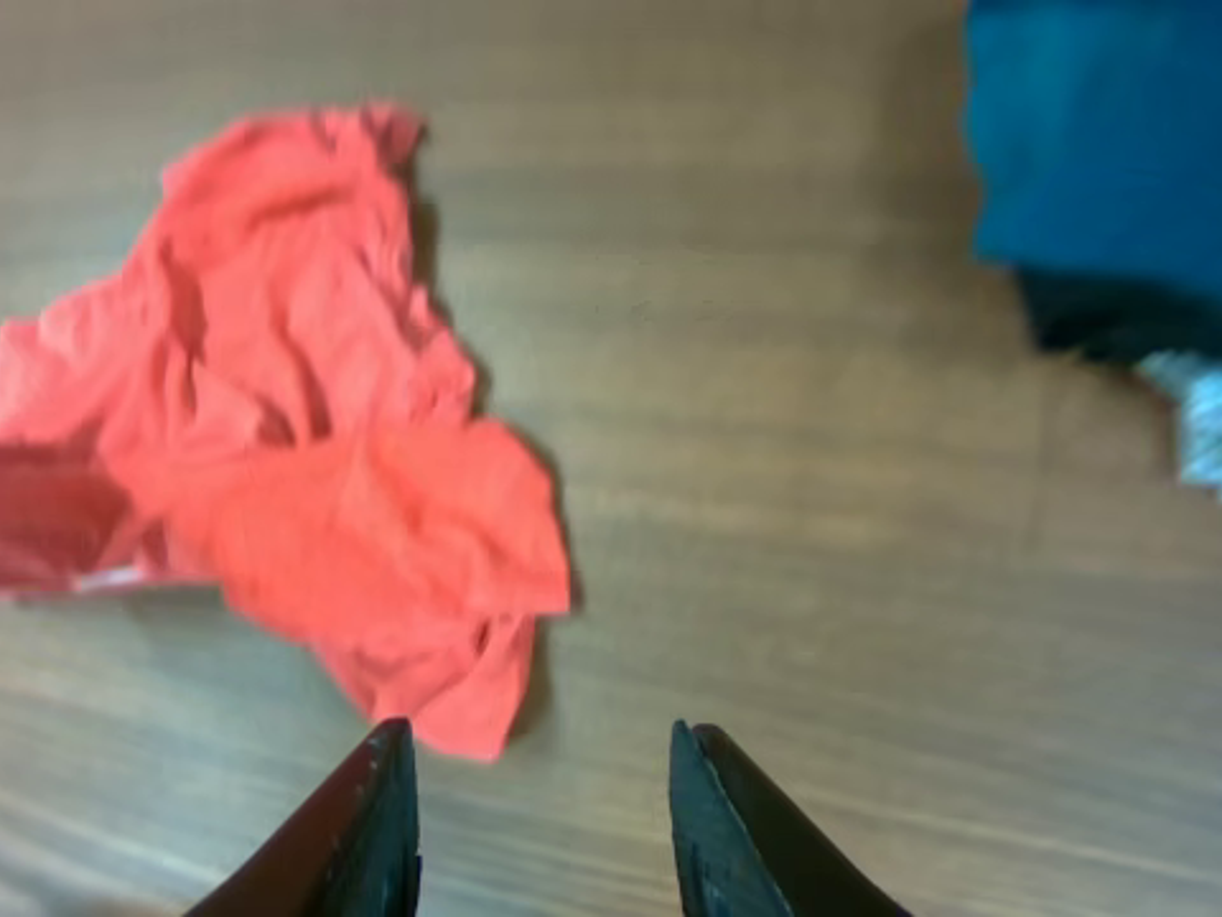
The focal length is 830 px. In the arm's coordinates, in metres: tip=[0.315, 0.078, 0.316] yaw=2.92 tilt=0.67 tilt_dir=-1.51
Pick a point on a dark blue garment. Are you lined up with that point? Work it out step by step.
Dark blue garment: at (1177, 115)
Where the gripper would land if lowered straight down: (711, 664)
Error right in the image ≈ 0.187 m
Error up in the image ≈ 0.207 m
Image right, in the arm's axes = (cos(yaw), sin(yaw)) = (cos(2.92), sin(2.92)) = (-0.976, 0.220)
Image up, in the arm's axes = (-sin(yaw), cos(yaw)) = (-0.220, -0.976)
Move = error right × image right + error up × image up = 0.187 × (-0.976, 0.220) + 0.207 × (-0.220, -0.976) = (-0.228, -0.161) m
Goal = tip + move = (0.315, 0.078) + (-0.228, -0.161) = (0.087, -0.083) m
Length of the move = √((-0.228)² + (-0.161)²) = 0.279 m
Lined up (within 0.02 m)? 0.279 ≥ 0.02, so no
